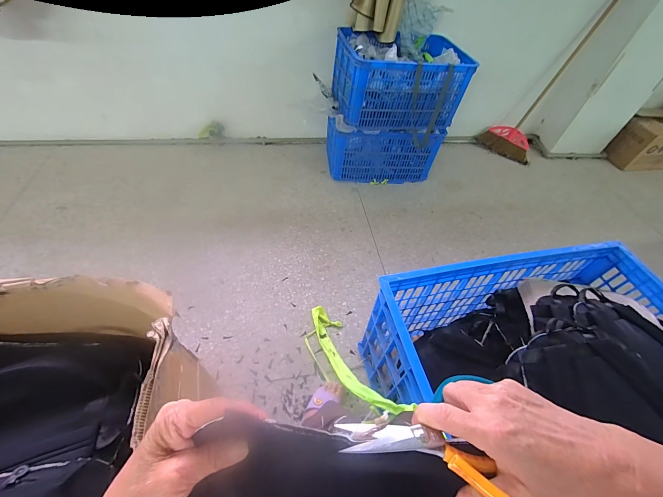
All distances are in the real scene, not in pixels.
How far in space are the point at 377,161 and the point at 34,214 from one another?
1783 millimetres

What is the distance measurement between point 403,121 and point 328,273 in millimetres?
889

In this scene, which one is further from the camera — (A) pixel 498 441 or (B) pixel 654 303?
(B) pixel 654 303

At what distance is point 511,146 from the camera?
2.117 meters

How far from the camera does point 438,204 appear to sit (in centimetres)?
174.2

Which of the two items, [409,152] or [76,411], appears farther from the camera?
[409,152]

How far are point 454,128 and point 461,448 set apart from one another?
7.765 ft

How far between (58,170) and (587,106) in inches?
128.37

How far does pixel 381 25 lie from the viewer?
1.389 metres

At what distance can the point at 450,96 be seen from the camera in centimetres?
150.5

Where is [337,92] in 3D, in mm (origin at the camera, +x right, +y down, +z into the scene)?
(32, -830, 1582)

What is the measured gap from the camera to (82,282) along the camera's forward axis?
0.529 metres

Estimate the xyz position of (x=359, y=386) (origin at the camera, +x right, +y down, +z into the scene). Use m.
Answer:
(0.085, 0.419, 0.899)

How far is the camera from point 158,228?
1.449 m

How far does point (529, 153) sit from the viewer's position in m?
2.144

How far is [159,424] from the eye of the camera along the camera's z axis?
0.727ft

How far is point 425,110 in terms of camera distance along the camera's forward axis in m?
1.503

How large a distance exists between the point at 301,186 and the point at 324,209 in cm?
22.3

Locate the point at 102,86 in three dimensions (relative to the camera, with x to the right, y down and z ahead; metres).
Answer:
(-1.326, -0.938, 1.719)

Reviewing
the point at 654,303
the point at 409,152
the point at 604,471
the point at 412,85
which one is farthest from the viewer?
the point at 409,152

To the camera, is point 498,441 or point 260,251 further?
point 260,251

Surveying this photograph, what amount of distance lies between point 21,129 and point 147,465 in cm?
233.6

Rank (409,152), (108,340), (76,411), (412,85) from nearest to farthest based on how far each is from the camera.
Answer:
(76,411) → (108,340) → (412,85) → (409,152)
